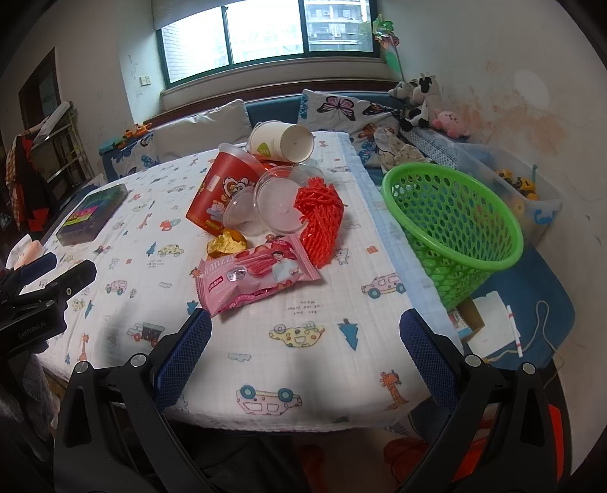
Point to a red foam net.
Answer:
(321, 220)

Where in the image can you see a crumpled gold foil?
[226,243]

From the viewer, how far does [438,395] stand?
0.206 ft

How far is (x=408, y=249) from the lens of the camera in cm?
26.9

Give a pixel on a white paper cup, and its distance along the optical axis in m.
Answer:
(283, 142), 0.279 m

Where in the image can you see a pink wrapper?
(258,273)

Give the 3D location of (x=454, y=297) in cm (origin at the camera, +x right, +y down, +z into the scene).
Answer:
(24.6, 8.7, 32.3)

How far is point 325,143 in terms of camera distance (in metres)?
0.58

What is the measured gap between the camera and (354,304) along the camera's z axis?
227mm

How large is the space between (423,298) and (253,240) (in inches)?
8.88

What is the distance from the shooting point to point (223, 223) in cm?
30.3

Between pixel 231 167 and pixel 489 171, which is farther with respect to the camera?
pixel 489 171

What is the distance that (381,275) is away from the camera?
9.81 inches

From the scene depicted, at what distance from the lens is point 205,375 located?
0.588 ft

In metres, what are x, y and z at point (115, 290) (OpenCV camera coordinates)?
(-0.289, 0.069, 0.263)

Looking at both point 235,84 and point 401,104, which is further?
point 235,84

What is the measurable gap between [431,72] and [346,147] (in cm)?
116.3

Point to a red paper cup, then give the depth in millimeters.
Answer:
(220, 193), 288 millimeters

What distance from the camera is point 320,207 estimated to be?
0.916 feet

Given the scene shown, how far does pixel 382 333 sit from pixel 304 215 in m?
0.17

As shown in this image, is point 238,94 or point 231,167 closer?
point 231,167

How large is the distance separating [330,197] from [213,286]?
0.17 meters

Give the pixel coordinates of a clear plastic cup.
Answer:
(279, 205)
